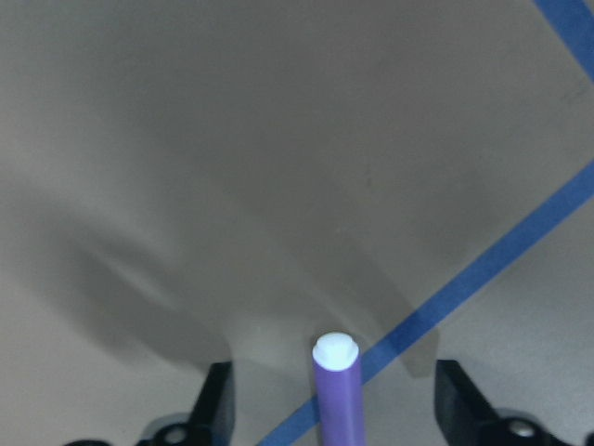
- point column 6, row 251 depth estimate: 133 mm
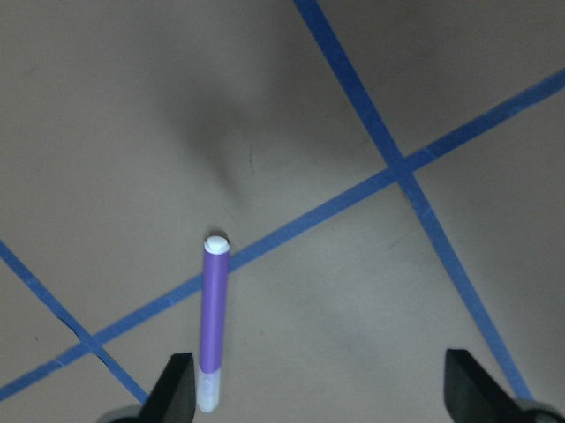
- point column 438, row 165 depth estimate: 236 mm
